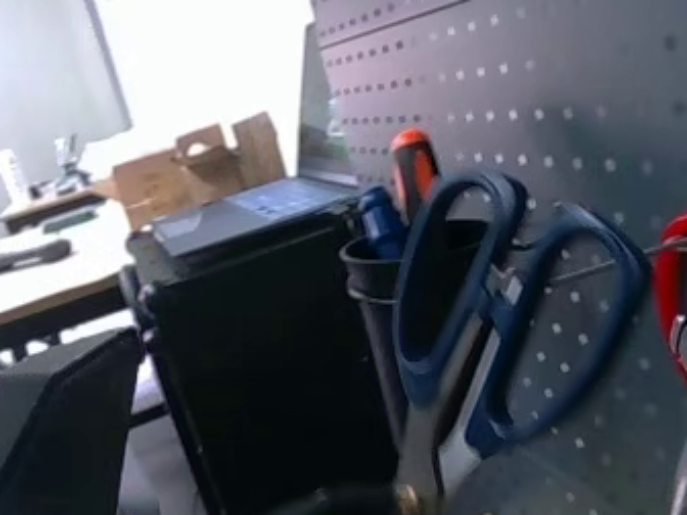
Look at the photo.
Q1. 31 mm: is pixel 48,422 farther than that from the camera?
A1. yes

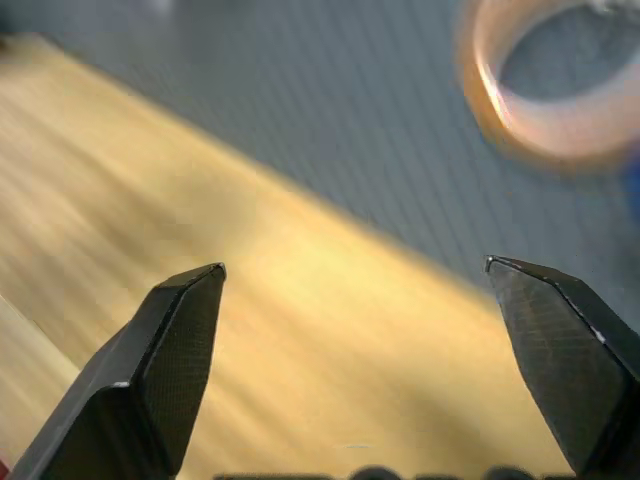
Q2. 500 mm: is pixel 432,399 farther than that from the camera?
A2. no

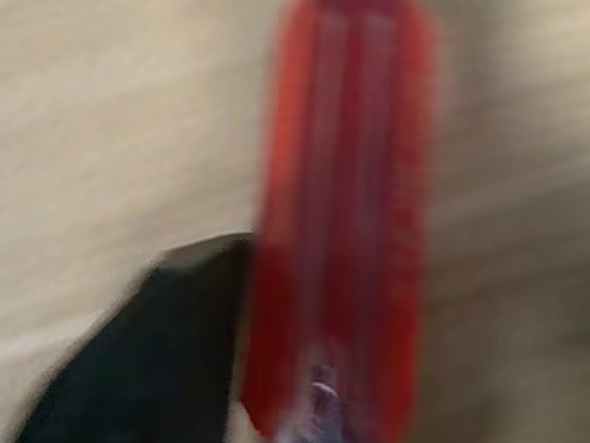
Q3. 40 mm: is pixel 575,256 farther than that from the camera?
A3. yes

